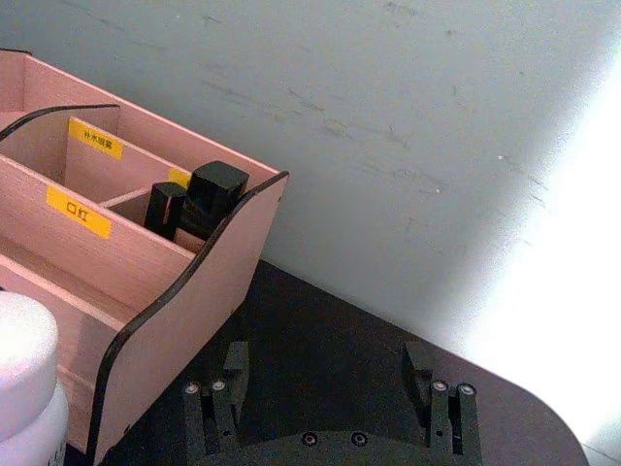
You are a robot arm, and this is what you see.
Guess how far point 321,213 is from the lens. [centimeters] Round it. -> About 42 centimeters.
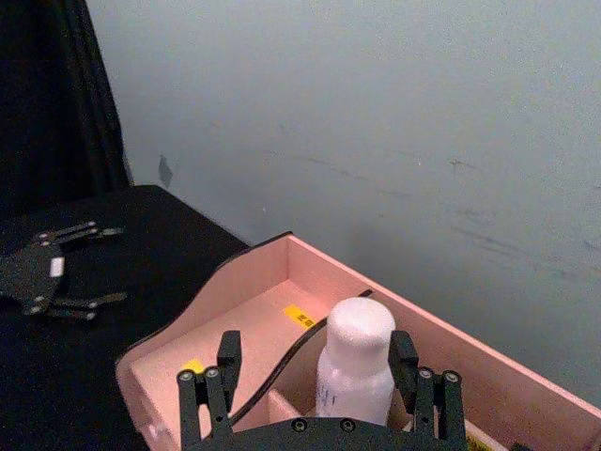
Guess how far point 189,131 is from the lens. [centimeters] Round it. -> About 65 centimeters.
